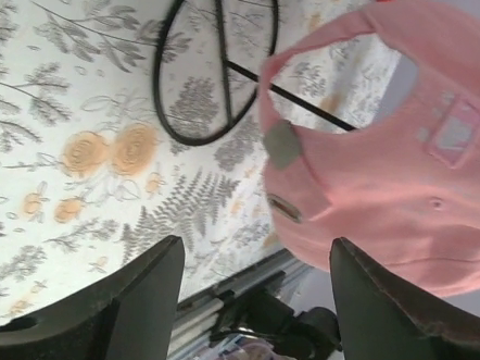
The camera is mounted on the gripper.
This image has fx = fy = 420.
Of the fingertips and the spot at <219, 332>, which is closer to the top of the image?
The fingertips.
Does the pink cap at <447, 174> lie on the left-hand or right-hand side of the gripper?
Right.
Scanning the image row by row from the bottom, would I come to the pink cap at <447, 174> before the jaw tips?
No.
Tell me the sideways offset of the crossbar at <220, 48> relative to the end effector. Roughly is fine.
3 cm left.
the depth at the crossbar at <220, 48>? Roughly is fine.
32 cm.
